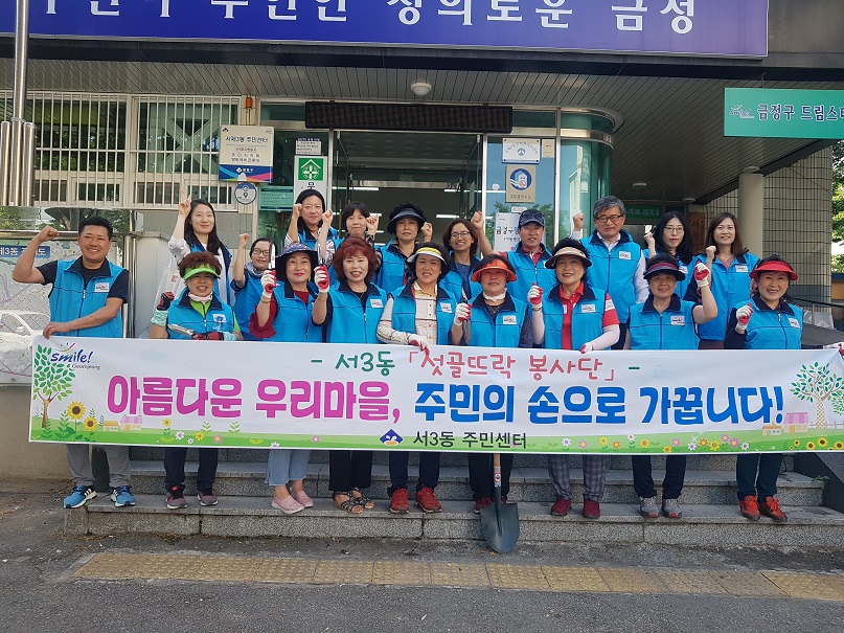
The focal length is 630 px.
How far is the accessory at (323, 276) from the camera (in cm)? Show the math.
Edge pixels: (320, 265), (325, 292)
Actual span ≈ 16.1 cm
Apparent span = √((325 - 320)² + (292 - 265)²) = 27 px
Distance = focal length · actual span / apparent span = 630 · 16.1 / 27 = 375.7 cm
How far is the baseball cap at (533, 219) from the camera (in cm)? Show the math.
Edge pixels: (519, 218), (544, 218)
Actual span ≈ 16.5 cm
Apparent span = 544 - 519 = 25 px
Distance = focal length · actual span / apparent span = 630 · 16.5 / 25 = 415.8 cm
